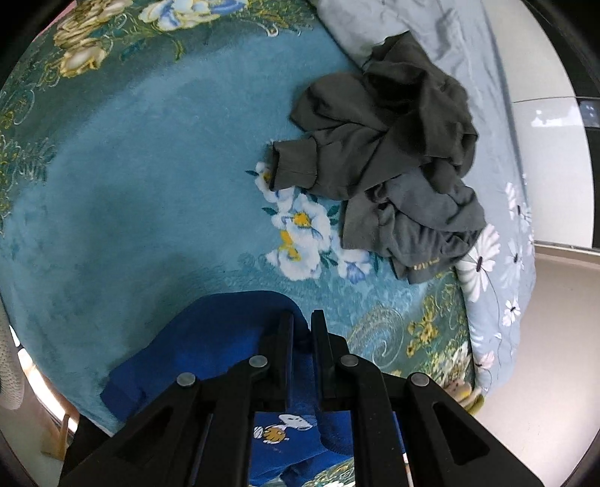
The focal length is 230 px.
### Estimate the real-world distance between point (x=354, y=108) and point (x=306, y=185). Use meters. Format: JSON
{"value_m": 0.124}

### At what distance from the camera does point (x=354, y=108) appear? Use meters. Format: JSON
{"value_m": 0.246}

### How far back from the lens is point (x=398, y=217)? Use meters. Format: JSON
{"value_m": 0.302}

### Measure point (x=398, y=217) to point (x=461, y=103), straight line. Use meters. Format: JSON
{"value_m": 0.205}

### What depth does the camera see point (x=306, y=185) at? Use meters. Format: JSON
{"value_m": 0.269}

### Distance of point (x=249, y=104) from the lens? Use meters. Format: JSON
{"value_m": 0.245}

